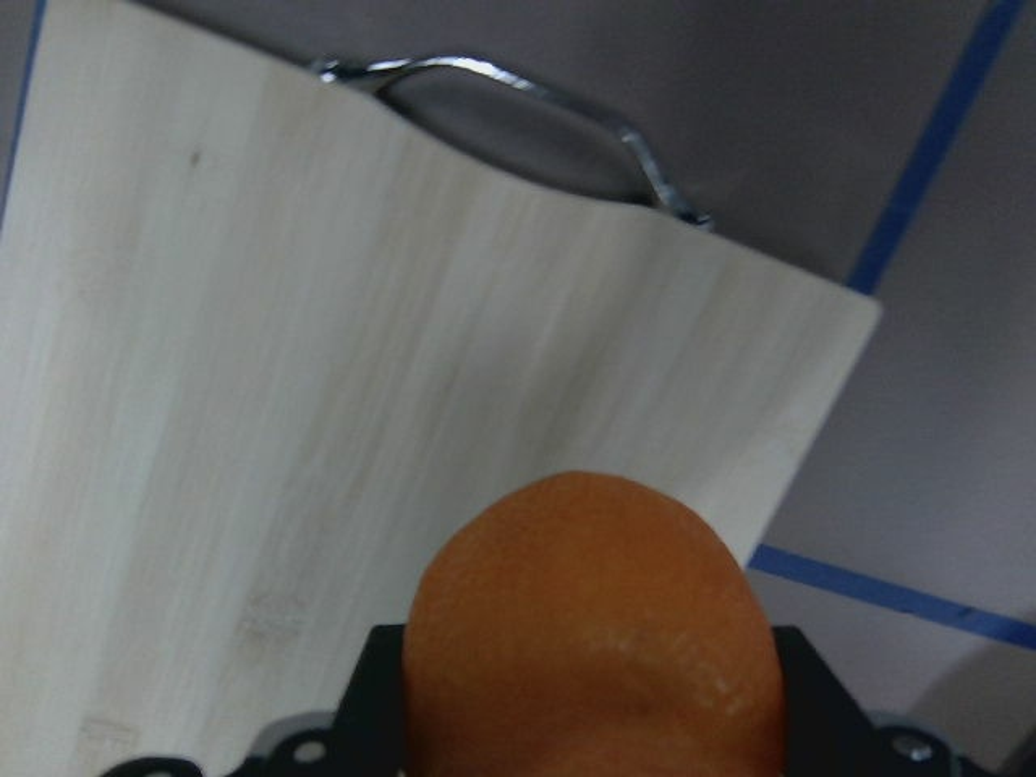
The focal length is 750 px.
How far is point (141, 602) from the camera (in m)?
0.25
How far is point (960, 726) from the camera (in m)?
0.31
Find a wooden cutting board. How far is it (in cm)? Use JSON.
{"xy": [300, 332], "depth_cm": 22.9}
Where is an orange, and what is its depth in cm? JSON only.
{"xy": [588, 630], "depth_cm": 12.6}
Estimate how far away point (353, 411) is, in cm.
23.8
